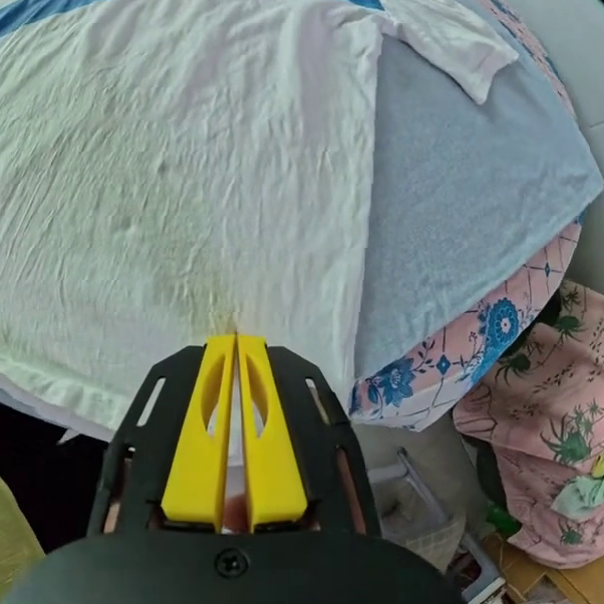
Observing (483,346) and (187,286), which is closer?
(187,286)

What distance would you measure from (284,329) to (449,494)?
6.131 ft

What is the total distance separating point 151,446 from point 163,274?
13.7cm

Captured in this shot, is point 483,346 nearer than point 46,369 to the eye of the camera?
No

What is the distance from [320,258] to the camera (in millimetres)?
193

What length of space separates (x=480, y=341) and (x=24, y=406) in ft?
1.306

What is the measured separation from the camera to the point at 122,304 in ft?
0.540

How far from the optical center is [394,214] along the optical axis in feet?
0.693

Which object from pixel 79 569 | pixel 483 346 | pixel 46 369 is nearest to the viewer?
pixel 79 569

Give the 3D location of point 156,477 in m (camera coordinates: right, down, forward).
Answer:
(-0.034, 0.042, 0.052)

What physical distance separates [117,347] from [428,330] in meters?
0.231

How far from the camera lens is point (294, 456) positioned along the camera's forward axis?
6.7 cm

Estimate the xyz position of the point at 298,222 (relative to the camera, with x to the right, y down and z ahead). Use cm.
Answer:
(-0.1, -5.4, 19.1)

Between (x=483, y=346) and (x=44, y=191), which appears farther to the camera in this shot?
(x=483, y=346)

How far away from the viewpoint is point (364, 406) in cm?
20.6

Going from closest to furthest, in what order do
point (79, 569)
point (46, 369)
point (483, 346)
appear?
point (79, 569) → point (46, 369) → point (483, 346)

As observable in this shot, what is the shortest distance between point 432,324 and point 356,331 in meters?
0.066

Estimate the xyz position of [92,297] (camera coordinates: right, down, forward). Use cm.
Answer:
(-14.3, -0.9, 15.9)

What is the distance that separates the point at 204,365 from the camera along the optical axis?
0.092 metres

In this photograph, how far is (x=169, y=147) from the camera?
173mm

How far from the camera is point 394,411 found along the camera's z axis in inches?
8.52

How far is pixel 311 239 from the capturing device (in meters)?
0.192

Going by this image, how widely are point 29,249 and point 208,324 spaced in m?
0.157
